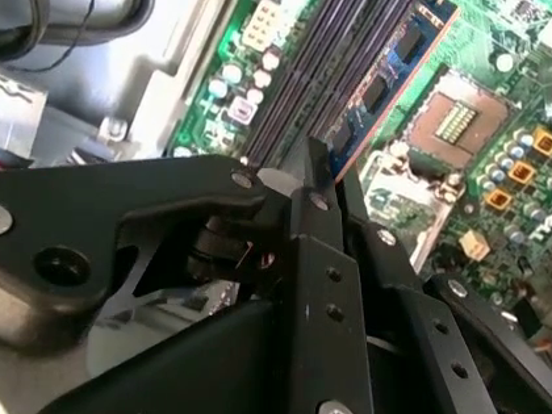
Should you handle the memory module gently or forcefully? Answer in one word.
Gently
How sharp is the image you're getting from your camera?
Somewhat soft and grainy.
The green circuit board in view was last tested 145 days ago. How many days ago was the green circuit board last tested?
The green circuit board was last tested 145 days ago.
What's nearer the camera in this picture, point (24, 104) or point (107, 377)?
point (107, 377)
What's the as-the-crow-flies distance from point (527, 243) to the ram located at (389, 91) in meters? Roughly is fine. Number only.
0.19
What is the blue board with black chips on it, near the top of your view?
It's a RAM module standing by the memory slots.
How far does the camera sit from point (93, 66) in meters? Roughly is fine. Number only.
0.25
Distance of the ram located at (389, 91) from camera < 0.3 metres?
yes
